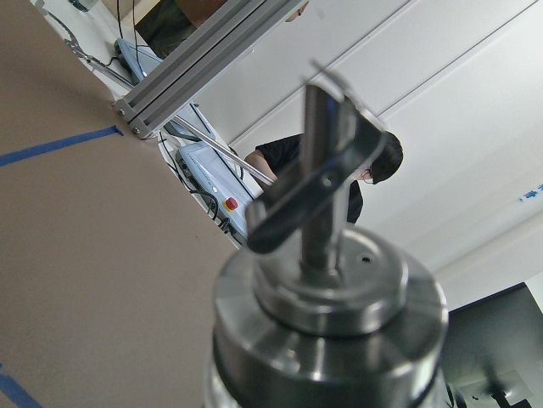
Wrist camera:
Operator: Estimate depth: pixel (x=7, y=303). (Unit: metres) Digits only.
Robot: 0.25
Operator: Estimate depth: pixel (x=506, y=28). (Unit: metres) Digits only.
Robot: 2.17
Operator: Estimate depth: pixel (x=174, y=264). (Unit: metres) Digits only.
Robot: 0.44
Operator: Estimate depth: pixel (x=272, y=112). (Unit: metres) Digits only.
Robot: 2.42
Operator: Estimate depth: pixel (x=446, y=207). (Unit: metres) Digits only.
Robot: 2.50
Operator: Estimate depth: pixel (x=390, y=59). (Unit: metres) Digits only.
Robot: 2.28
